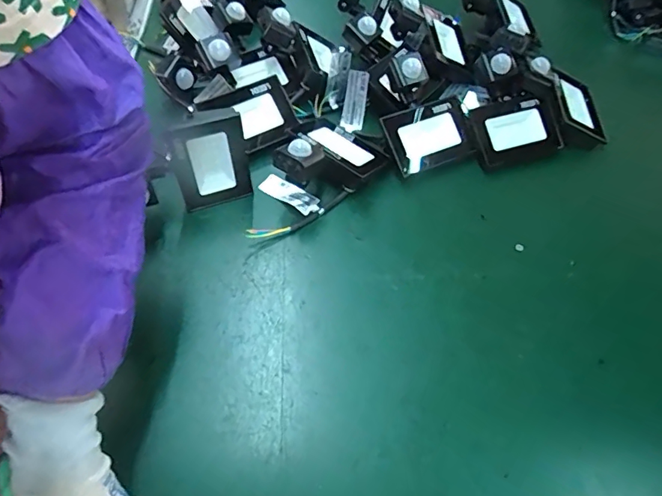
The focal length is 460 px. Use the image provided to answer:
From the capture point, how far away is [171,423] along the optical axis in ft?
1.289

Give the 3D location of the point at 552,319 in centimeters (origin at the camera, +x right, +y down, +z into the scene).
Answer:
(24.9, 8.0, 51.3)

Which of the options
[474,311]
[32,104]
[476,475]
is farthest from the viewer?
[474,311]

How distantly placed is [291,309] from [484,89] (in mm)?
385

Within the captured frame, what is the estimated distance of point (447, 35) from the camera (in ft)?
2.081

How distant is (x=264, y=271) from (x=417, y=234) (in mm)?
171

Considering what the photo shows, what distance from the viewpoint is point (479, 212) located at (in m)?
0.519

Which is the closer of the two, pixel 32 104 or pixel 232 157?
pixel 32 104

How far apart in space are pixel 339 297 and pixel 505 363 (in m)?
0.171

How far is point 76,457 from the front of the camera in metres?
0.276

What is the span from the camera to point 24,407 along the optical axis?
273mm

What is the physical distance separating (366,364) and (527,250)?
22.0 centimetres

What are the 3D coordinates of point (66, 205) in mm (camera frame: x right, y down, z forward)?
(-162, -26, 279)

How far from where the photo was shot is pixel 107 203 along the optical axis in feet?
0.964

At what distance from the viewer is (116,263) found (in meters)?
0.304

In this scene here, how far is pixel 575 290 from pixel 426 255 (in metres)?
0.168

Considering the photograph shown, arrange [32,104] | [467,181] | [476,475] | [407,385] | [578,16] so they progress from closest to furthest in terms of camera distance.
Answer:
[32,104] < [476,475] < [407,385] < [467,181] < [578,16]

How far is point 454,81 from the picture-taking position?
626 millimetres

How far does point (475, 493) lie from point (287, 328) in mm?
211

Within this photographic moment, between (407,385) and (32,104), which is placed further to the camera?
(407,385)

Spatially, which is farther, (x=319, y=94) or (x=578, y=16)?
(x=578, y=16)

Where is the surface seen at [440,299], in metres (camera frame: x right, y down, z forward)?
(0.111, 0.052, 0.464)

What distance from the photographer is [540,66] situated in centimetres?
53.3
